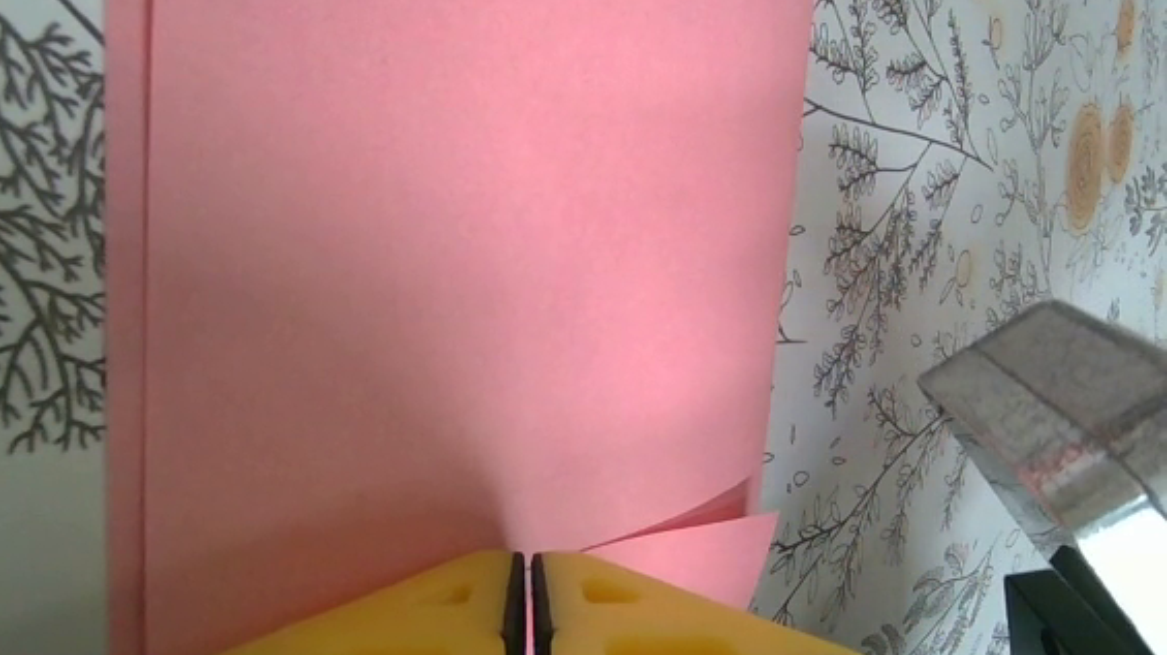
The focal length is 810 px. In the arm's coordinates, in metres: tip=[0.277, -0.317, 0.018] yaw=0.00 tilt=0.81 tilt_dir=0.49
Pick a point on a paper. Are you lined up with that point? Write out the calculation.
Paper: pixel (480, 40)
Going straight down, the gripper lands at: (500, 571)
Gap right in the image ≈ -0.003 m
Gap up in the image ≈ 0.061 m
Image right, in the arm's axes = (cos(yaw), sin(yaw)) = (cos(0.00), sin(0.00)) = (1.000, 0.000)
Image up, in the arm's axes = (-sin(yaw), cos(yaw)) = (0.000, 1.000)
Move = gap right × image right + gap up × image up = -0.003 × (1.000, 0.000) + 0.061 × (0.000, 1.000) = (-0.003, 0.061) m
Goal = tip + move = (0.277, -0.317) + (-0.003, 0.061) = (0.274, -0.256) m
Length of the move = √((-0.003)² + 0.061²) = 0.061 m
Lined up (within 0.02 m)? 0.061 ≥ 0.02, so no
